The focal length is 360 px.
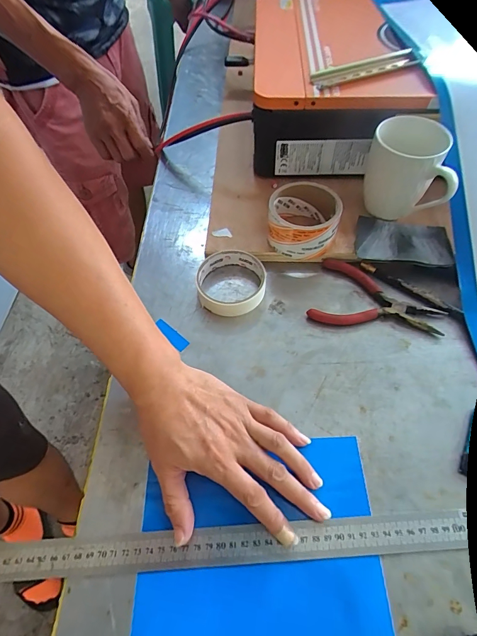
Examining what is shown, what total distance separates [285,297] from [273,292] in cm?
1.6

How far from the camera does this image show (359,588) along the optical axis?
0.932 feet

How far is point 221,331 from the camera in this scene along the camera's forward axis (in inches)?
16.37

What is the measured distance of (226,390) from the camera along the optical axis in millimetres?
352

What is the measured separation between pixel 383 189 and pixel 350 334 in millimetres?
186

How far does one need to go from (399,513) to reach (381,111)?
0.439m

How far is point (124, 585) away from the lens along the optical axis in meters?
0.290

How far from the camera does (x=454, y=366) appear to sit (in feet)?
1.249

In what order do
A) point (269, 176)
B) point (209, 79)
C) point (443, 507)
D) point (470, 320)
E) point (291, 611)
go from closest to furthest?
point (291, 611)
point (443, 507)
point (470, 320)
point (269, 176)
point (209, 79)

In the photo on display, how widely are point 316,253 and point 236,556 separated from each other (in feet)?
1.057

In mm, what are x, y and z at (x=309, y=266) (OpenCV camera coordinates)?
(92, -67, 463)

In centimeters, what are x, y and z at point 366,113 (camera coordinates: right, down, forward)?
(15.8, -25.1, 44.2)

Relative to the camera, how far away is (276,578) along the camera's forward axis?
11.36 inches

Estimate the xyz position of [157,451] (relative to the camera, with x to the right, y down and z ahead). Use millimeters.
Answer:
(-72, 117, 316)

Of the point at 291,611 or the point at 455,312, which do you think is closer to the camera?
the point at 291,611

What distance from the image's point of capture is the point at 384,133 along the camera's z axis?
16.37 inches

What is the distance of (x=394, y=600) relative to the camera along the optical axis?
0.280 metres

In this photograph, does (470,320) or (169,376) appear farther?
(470,320)

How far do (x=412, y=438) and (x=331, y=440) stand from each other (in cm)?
7.7

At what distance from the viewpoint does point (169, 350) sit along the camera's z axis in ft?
1.111

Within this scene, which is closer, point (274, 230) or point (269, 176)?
point (274, 230)

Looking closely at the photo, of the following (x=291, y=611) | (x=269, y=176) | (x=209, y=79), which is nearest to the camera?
(x=291, y=611)

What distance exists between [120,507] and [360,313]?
31.4 cm
